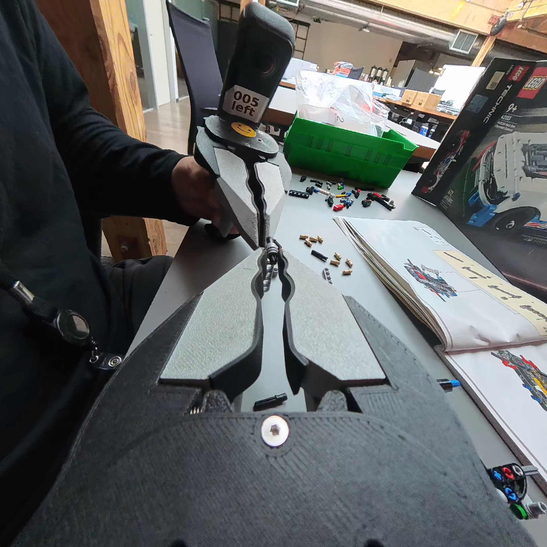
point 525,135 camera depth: 379 mm.
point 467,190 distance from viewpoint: 470 mm.
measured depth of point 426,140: 869 mm.
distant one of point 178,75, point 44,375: Point 178,75.
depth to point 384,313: 255 mm.
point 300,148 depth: 536 mm.
